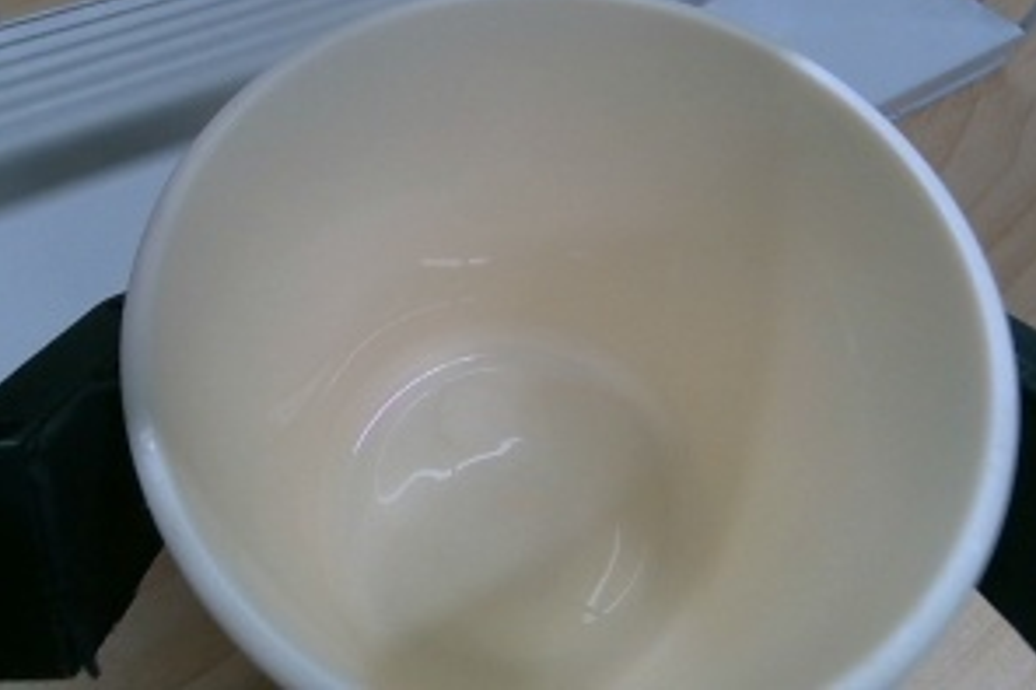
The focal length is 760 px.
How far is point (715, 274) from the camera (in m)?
0.103
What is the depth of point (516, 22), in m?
0.092
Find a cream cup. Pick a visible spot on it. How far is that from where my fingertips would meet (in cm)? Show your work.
Where the fingertips would meet: at (520, 320), depth ≈ 11.4 cm
Cream cup: at (568, 359), depth ≈ 13.2 cm
Forward = object depth - fingertip depth = 13.2 - 11.4 = 1.8 cm
Right of the fingertips ≈ 1.0 cm
Down from the fingertips ≈ 0.8 cm
Distance = √(forward² + right² + down²) = √(1.8² + 1.0² + 0.8²) = 2.2 cm
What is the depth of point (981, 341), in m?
0.069
